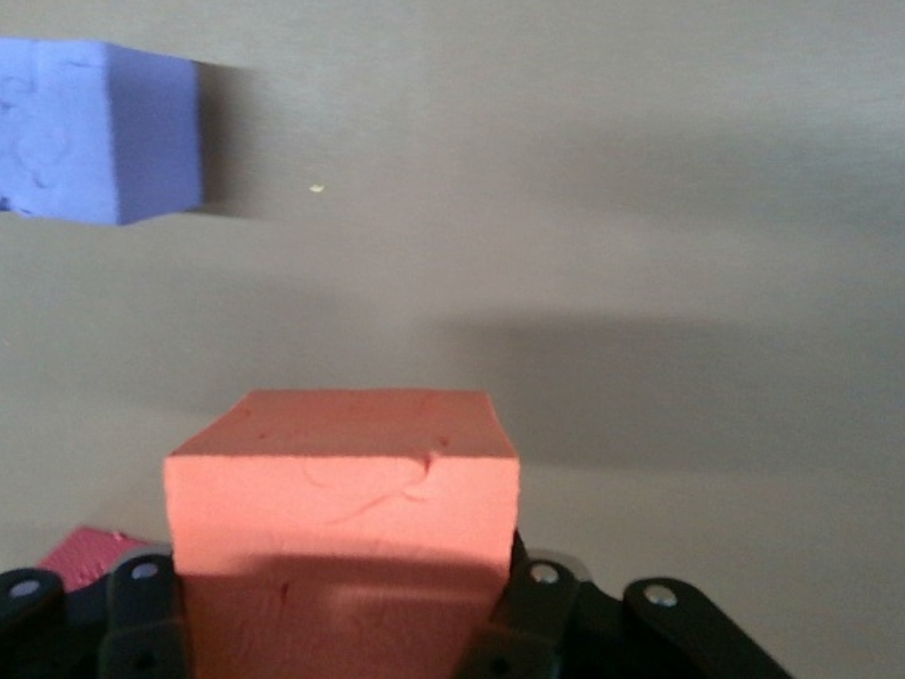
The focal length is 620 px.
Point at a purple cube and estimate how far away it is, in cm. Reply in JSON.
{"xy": [74, 129], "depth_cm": 20.0}
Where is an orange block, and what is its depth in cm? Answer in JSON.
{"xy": [343, 520], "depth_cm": 10.5}
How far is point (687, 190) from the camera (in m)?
0.223
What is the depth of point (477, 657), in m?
0.086
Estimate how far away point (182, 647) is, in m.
0.088
